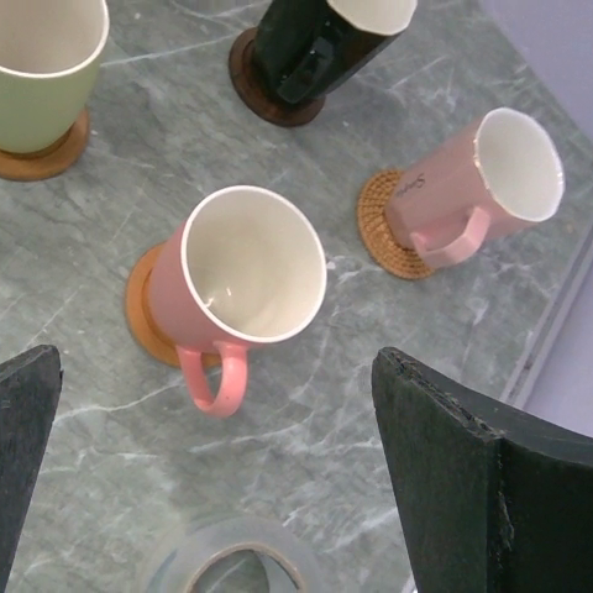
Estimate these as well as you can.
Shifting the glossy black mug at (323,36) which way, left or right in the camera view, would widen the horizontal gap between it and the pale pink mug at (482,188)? Left.
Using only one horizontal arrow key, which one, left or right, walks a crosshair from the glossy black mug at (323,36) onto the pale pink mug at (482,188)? Right.
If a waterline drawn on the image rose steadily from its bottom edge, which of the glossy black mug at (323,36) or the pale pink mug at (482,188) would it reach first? The pale pink mug.
